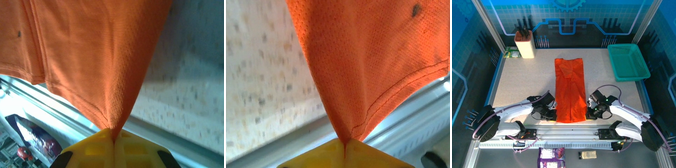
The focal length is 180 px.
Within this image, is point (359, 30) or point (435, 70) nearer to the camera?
point (359, 30)

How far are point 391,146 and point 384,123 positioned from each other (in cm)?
5.7

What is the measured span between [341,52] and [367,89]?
0.038 meters

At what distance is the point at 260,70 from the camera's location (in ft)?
0.291

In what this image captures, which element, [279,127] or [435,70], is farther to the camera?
[435,70]

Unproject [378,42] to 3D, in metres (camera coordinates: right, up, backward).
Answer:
(0.024, 0.025, -0.107)

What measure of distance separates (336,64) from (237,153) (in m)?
0.082

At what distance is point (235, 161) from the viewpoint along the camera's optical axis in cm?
11.1

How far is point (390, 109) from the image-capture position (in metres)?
0.136

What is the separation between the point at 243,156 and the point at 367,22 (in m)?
0.111

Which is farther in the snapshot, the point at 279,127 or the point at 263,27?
the point at 279,127

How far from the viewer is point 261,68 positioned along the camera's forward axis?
0.088m

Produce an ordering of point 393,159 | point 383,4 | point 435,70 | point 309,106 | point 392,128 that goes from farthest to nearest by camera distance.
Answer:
point 392,128, point 435,70, point 309,106, point 383,4, point 393,159

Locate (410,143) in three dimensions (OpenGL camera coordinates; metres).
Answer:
(0.102, -0.085, -0.247)

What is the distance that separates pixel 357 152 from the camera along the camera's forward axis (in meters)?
0.074

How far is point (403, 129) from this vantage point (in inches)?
8.19

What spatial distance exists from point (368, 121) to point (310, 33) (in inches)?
2.96

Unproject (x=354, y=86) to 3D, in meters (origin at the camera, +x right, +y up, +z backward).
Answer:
(0.010, -0.001, -0.103)

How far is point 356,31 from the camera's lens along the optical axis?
0.311 feet

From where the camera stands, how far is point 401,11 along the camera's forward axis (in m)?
0.105

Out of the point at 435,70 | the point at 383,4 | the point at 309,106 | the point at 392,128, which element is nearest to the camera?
the point at 383,4

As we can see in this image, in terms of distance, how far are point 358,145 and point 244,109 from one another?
6.2cm

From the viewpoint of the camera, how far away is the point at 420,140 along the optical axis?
25.9 cm
